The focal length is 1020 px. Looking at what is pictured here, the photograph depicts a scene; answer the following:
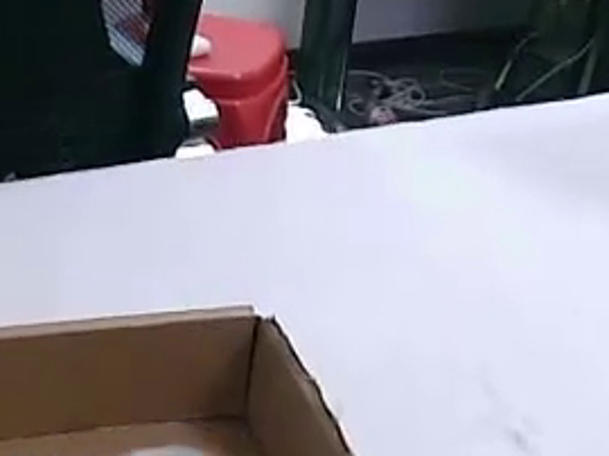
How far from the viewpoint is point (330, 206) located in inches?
19.46

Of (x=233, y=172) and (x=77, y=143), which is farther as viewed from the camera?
(x=77, y=143)

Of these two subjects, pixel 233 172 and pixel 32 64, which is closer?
pixel 233 172

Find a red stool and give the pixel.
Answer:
(237, 68)

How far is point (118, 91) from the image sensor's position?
2.436 feet

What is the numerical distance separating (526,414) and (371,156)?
21.0 cm

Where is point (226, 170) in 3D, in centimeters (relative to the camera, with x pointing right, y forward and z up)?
(-4.0, 52.2, 2.9)

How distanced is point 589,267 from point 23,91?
0.425m

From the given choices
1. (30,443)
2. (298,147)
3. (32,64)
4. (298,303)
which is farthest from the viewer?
(32,64)

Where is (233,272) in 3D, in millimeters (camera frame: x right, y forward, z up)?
(-30, 438, -19)

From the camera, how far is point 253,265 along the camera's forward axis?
44.3 centimetres

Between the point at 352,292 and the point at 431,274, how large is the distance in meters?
0.039

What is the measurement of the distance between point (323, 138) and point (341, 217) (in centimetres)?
8.6

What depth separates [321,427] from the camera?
11.35 inches

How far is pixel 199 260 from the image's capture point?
1.457 ft

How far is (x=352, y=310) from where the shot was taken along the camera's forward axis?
418 mm

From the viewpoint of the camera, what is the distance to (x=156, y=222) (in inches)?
18.60

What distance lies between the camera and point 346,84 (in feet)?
7.133
